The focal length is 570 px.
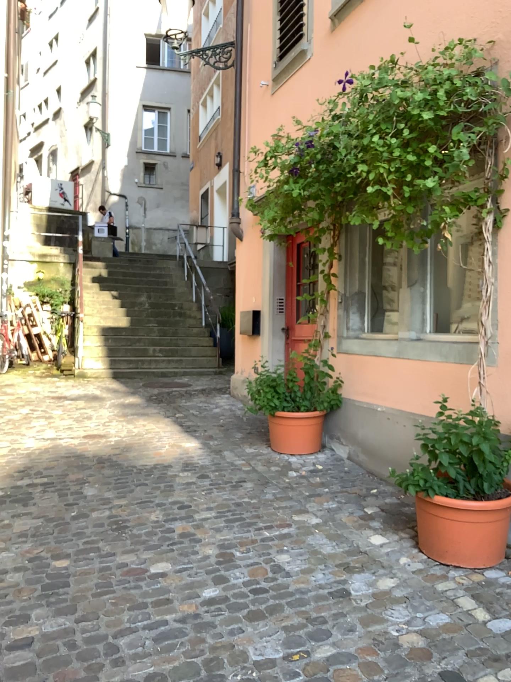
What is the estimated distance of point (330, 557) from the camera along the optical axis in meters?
2.89

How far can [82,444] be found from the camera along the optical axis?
472cm

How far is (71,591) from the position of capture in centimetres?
252

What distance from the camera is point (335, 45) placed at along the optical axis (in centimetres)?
489

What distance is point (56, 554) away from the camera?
2.86 metres

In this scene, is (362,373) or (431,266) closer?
(431,266)

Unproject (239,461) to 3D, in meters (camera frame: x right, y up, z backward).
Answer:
(-0.13, -0.94, -4.42)

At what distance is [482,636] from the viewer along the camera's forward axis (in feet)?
7.42

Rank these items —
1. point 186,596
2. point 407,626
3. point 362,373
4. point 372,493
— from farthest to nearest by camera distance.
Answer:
1. point 362,373
2. point 372,493
3. point 186,596
4. point 407,626

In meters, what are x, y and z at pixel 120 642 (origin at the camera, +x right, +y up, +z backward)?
(-0.52, -1.16, -2.18)

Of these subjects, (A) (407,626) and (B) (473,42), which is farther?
(B) (473,42)

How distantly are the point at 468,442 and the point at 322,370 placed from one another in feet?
6.53

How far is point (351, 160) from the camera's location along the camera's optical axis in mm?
3346

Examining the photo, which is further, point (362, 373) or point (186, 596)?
point (362, 373)

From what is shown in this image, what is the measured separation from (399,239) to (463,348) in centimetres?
78

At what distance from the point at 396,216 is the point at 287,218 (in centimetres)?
123

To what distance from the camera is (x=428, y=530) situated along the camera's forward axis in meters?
2.88

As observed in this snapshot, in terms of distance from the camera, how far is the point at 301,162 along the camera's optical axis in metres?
4.35

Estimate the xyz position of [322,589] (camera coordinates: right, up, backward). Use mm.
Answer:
(296, -1129, -2584)

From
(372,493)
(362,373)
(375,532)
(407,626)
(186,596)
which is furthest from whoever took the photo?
(362,373)

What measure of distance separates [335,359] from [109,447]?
2016 mm

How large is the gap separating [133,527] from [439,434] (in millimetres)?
1728

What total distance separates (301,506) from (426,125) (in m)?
2.35
